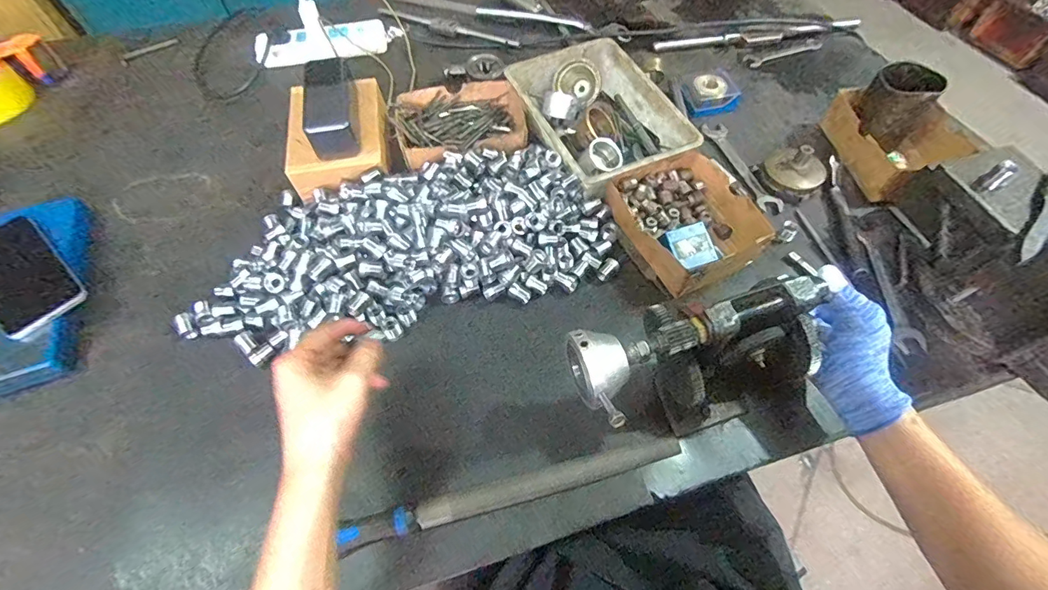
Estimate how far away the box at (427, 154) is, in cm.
63.5
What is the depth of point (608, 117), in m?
0.596
